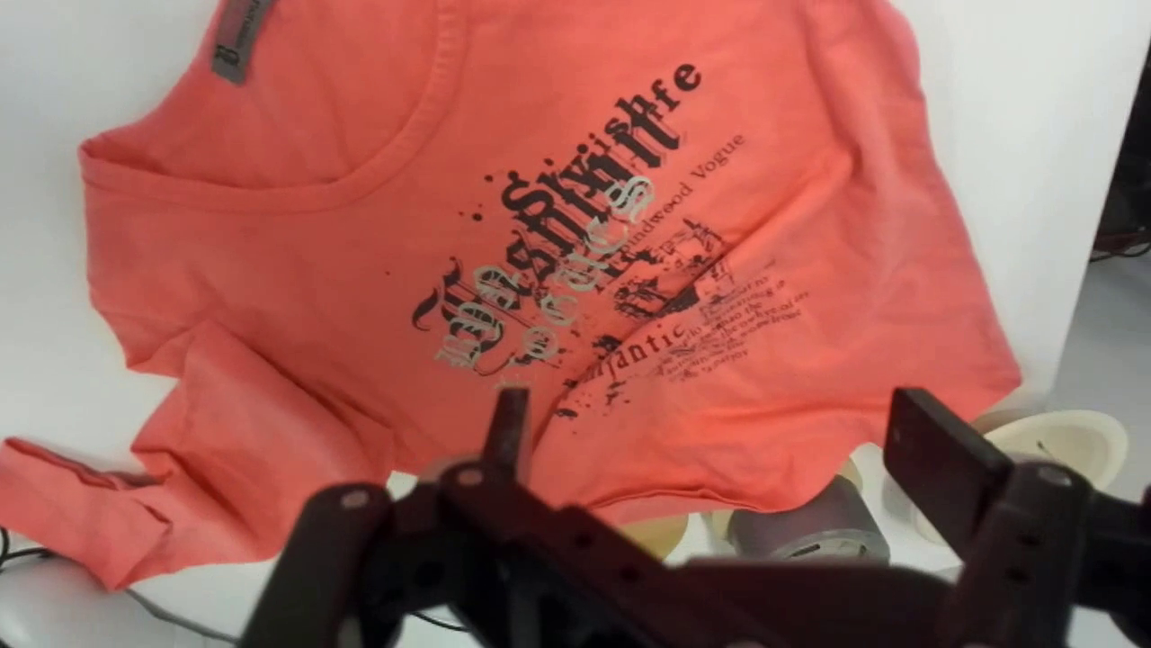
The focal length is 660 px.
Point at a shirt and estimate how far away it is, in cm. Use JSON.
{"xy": [269, 260], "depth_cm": 34.4}
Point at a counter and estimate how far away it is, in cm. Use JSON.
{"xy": [53, 81], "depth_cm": 28.4}
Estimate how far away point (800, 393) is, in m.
0.451
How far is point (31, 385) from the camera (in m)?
0.382
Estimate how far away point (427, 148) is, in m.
0.318
